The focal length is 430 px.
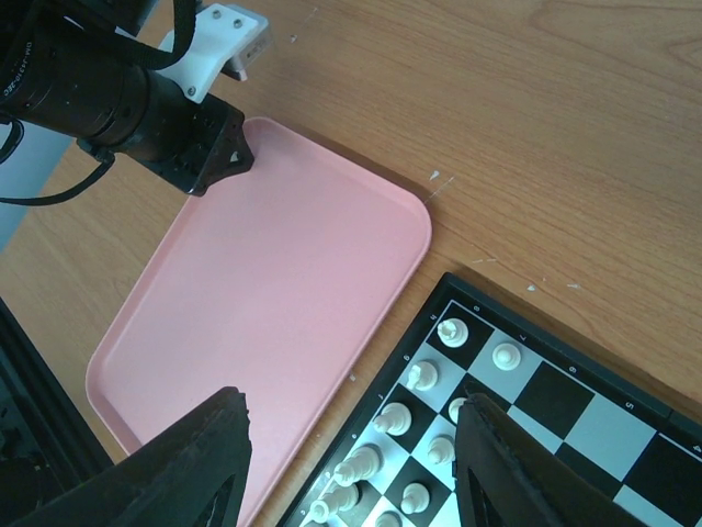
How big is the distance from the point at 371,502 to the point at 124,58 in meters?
0.301

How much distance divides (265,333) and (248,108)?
0.215 metres

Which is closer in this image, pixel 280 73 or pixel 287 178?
pixel 287 178

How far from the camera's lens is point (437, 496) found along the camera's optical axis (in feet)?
0.842

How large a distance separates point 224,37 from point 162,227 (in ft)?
0.674

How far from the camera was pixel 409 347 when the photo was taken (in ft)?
0.929

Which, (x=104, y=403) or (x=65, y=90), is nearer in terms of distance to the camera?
(x=65, y=90)

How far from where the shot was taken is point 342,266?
330mm

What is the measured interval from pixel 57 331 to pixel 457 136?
442 mm

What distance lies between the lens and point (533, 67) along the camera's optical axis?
306 mm

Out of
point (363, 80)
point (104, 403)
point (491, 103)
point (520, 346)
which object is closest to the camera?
point (520, 346)

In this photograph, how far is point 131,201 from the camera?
1.461 feet

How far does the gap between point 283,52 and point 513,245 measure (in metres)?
0.282

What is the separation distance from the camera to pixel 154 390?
37.7 cm

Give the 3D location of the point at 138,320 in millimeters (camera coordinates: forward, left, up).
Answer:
(402, 200, -54)

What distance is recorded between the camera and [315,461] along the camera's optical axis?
1.008 ft

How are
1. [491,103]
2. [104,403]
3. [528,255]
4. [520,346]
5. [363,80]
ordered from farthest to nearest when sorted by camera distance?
1. [104,403]
2. [363,80]
3. [491,103]
4. [528,255]
5. [520,346]

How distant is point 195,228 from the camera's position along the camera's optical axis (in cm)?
39.8

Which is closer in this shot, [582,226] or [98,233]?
[582,226]

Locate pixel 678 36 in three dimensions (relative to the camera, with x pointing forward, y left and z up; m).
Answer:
(0.273, -0.209, 0.145)

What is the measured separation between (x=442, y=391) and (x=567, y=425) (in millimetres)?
71

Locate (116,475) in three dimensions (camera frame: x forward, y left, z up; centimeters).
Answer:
(5.8, 3.2, -2.9)

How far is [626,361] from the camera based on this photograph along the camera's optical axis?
24.6 cm
